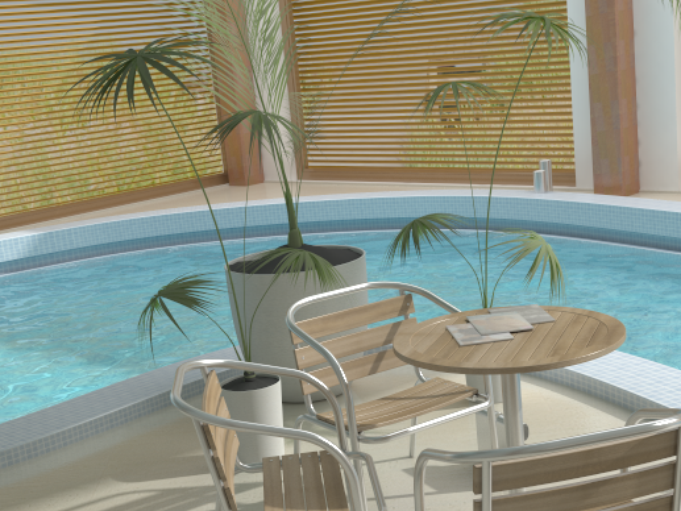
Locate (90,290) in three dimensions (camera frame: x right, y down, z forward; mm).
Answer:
(-2094, 296, 9837)

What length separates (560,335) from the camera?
3.45m

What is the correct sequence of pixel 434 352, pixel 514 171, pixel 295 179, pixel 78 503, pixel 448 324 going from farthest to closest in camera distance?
1. pixel 295 179
2. pixel 514 171
3. pixel 78 503
4. pixel 448 324
5. pixel 434 352

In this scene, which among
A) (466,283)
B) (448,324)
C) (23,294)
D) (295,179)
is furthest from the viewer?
(295,179)

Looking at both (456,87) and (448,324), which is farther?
(456,87)

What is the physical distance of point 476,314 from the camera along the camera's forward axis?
3.80m

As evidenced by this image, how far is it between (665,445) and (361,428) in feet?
4.44

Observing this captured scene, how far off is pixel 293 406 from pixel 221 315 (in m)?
3.17

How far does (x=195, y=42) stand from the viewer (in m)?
4.18

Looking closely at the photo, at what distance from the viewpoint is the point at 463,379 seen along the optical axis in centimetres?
550

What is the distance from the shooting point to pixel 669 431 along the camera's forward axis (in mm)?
2712

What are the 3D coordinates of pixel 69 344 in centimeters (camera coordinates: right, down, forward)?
(-186, 61, 805)

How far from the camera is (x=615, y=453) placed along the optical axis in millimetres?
2682

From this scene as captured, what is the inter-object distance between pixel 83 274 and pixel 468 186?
392 centimetres

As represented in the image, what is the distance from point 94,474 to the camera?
15.5 ft

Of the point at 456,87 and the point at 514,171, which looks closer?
the point at 456,87

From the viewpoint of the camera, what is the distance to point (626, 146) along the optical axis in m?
10.3

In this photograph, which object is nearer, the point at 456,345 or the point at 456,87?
the point at 456,345

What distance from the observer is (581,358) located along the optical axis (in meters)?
3.21

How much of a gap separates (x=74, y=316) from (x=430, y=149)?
5.12 metres

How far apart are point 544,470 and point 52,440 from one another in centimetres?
299

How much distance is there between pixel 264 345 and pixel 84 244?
641 centimetres

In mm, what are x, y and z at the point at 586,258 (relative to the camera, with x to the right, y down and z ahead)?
(1943, 27, 9171)
